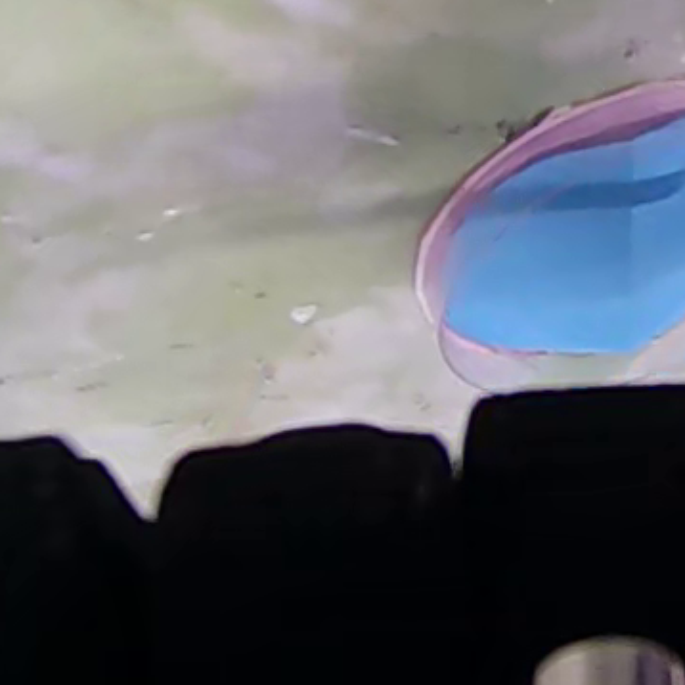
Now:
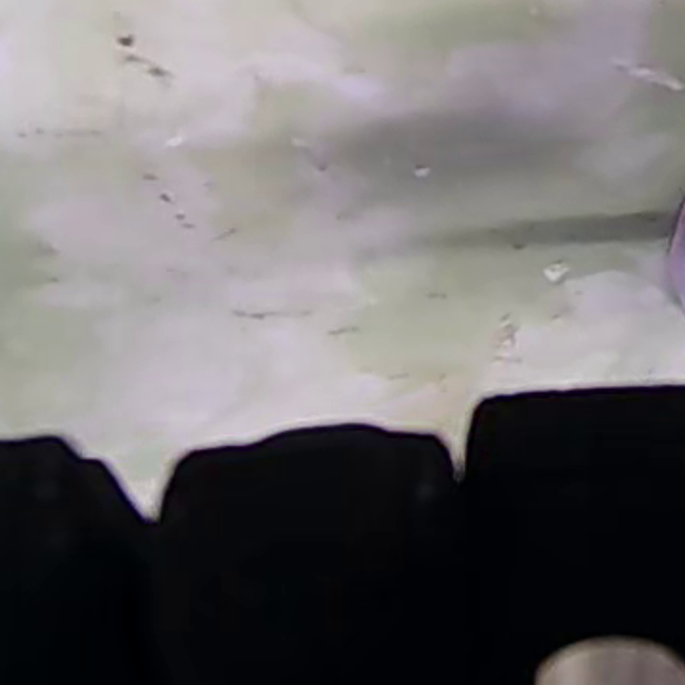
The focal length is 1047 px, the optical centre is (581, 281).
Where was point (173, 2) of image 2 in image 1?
out of view
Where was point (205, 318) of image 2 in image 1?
out of view
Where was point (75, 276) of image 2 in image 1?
out of view
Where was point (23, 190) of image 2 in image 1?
out of view
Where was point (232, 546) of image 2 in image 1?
on the gripper
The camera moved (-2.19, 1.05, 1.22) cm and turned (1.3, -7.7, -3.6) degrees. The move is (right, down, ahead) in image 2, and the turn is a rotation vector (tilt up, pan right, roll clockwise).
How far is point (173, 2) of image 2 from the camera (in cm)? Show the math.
Same point in image 1: out of view, so can't triangulate
Depth by eye ~ 13.3 cm
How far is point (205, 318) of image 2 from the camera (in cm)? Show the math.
Same point in image 1: out of view, so can't triangulate
Depth by eye ~ 18.6 cm
